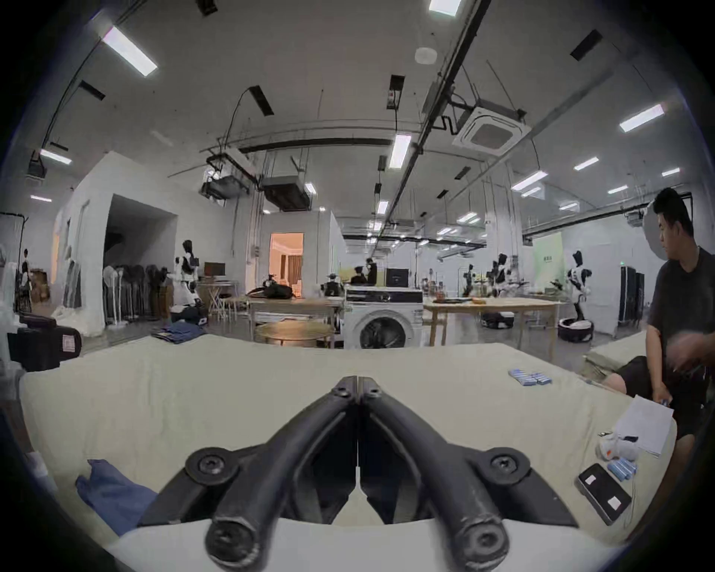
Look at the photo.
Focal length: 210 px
Q1. Which is more close to camera, the point at (517, 426) or the point at (428, 407)?
A1. The point at (517, 426).

Q2. Along the viewing direction, how far away is the point at (399, 242)?
A2. 835.2 cm.

Q3. Which of the point at (302, 361) and the point at (265, 414) is at the greater distance from the camera?
A3. The point at (302, 361).

Q4. Less than 190 cm between the lens and the point at (210, 264)? Write 1 for yes and 0 for no.
A4. 0

Q5. Distance from camera to the point at (308, 109): does it exceed 1000 cm? Write 1 for yes and 0 for no.
A5. 0

Q6. how far between the point at (308, 109) and the point at (399, 242)
A6. 586.3 cm.

